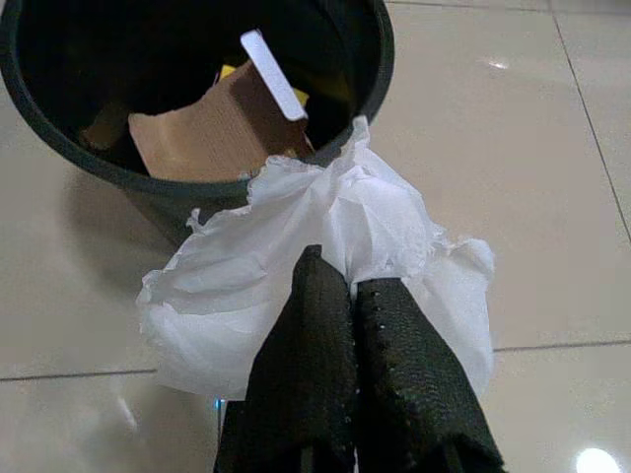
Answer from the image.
1. What distance is point <210, 355> from the camera at (cm)?
About 11.1 cm from the camera.
2. does point <615, 252> sit further than 40 cm away from the lens
yes
3. Figure out whether point <553, 396> or point <210, 225> is nearer the camera.
Point <210, 225> is closer.
